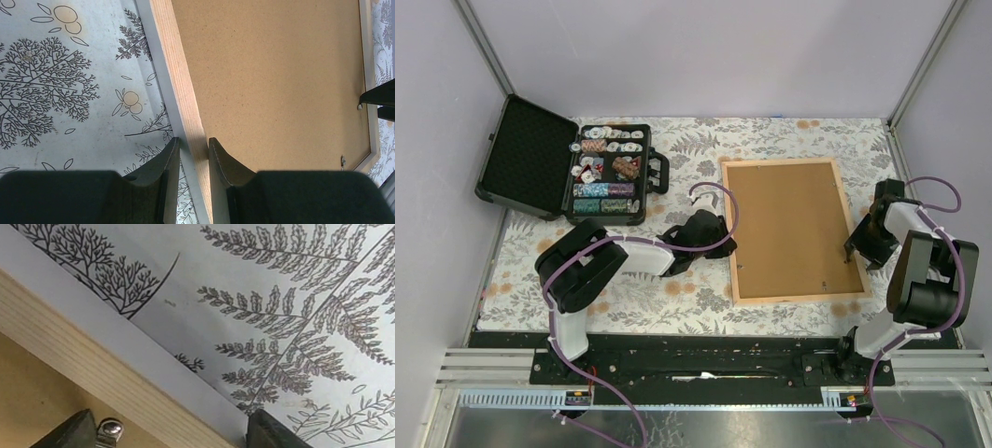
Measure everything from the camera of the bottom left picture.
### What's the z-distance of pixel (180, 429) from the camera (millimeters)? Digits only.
148

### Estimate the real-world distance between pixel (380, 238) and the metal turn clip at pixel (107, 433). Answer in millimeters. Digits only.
99

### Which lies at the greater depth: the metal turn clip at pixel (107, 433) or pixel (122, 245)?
metal turn clip at pixel (107, 433)

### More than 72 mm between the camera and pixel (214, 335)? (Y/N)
Y.

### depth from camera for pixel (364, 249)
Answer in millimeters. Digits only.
132

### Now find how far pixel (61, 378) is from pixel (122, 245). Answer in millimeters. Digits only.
43

